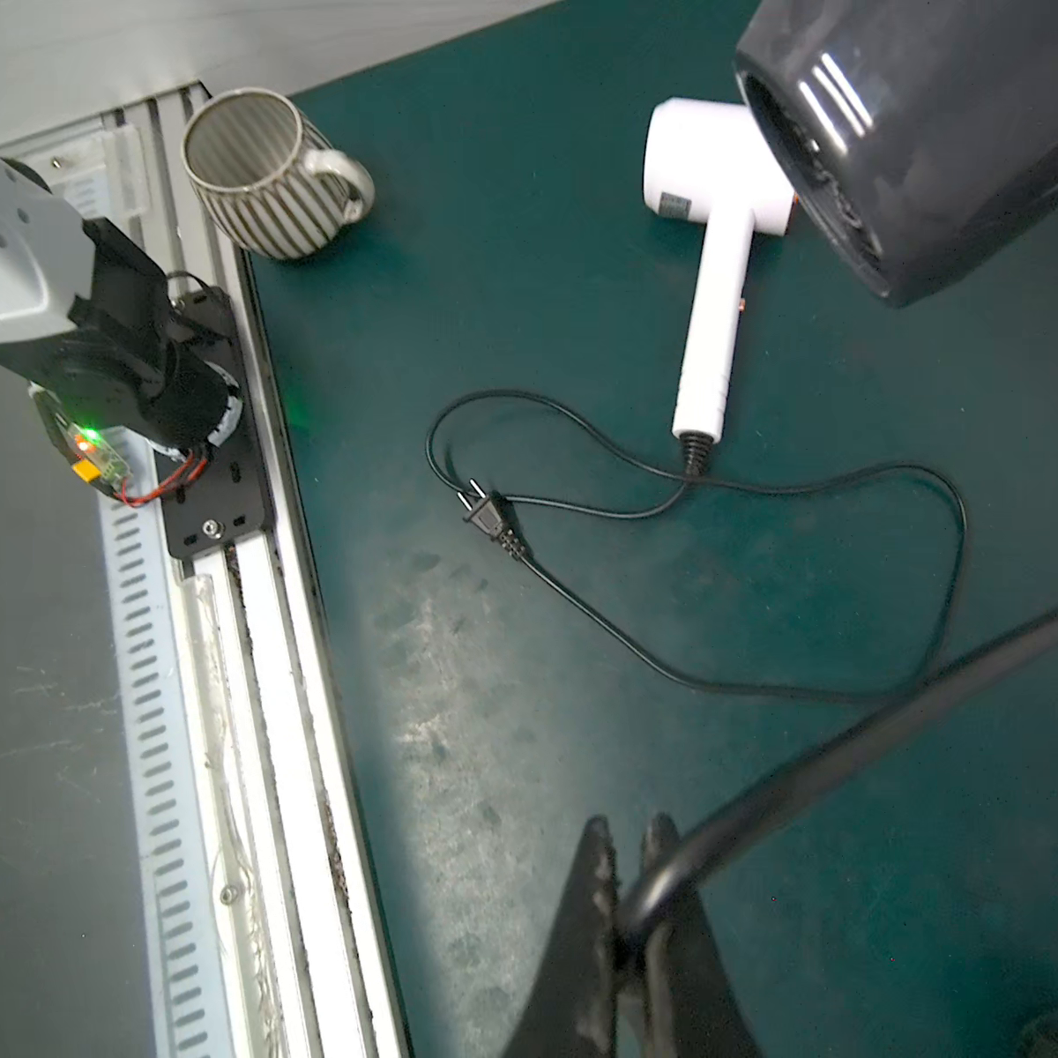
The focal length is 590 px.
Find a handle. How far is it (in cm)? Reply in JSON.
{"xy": [701, 402], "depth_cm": 40.9}
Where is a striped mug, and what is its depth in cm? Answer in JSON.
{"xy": [278, 189], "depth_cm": 42.5}
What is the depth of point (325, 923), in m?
0.359
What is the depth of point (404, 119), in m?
0.539
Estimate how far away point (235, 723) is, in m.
0.394
